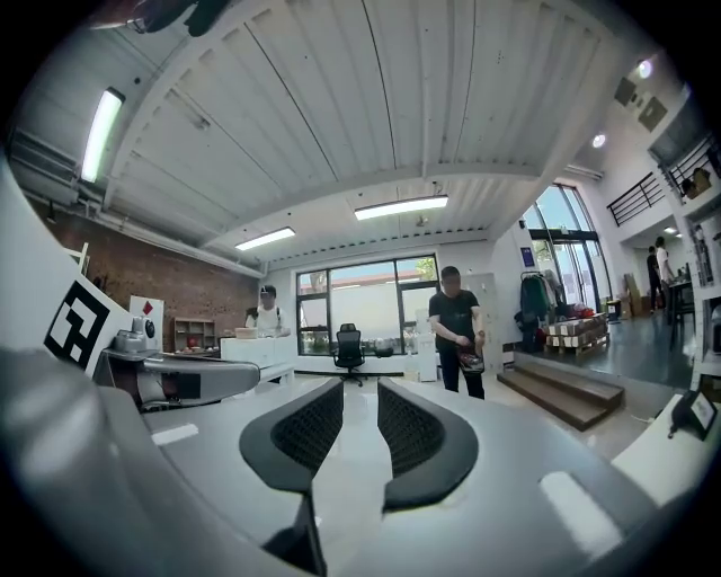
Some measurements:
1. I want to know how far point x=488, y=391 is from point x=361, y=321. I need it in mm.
2766 millimeters
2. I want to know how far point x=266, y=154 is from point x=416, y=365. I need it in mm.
3787 millimeters
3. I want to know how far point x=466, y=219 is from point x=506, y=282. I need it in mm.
1558 millimeters
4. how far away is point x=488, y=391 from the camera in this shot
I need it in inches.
73.3 inches
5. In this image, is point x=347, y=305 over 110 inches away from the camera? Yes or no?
yes
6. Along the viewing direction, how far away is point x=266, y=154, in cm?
137.5 centimeters
